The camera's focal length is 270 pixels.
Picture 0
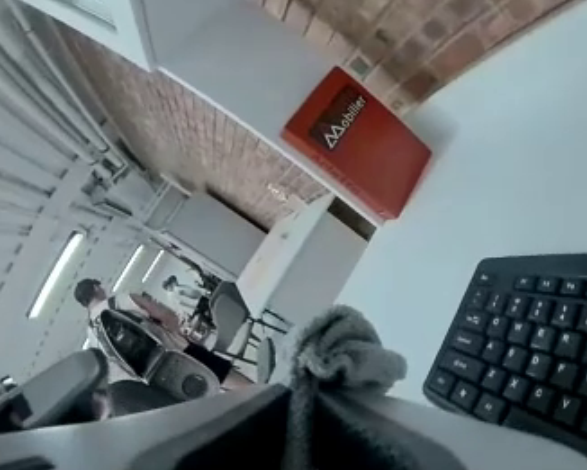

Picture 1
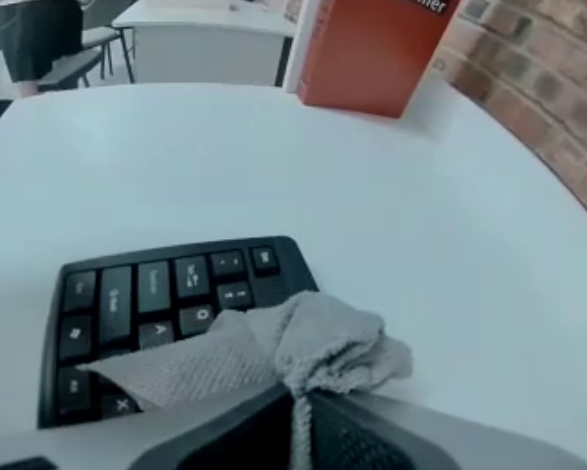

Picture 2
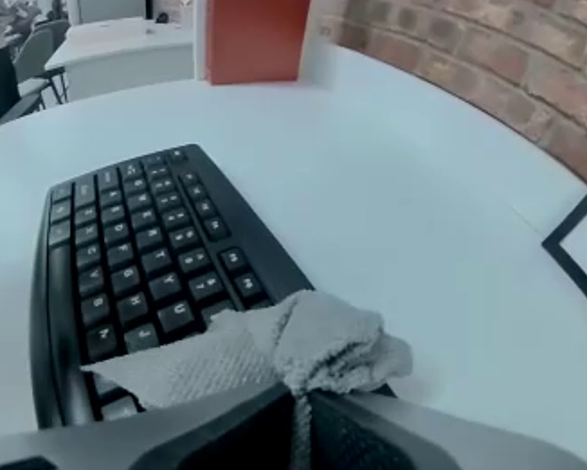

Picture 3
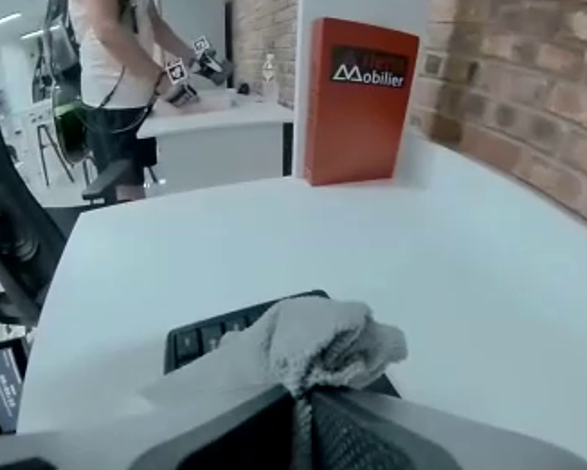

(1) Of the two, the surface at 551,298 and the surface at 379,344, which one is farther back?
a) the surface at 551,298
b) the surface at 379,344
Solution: a
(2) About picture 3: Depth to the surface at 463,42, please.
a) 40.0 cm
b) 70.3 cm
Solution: a
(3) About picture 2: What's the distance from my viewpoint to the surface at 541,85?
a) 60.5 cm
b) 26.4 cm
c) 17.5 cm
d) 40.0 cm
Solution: b
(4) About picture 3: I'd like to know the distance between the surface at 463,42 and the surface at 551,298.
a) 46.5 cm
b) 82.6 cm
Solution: a
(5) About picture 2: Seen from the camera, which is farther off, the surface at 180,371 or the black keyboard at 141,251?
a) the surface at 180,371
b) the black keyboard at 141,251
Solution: b
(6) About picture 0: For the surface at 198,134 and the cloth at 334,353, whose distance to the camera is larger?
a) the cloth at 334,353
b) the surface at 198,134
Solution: b
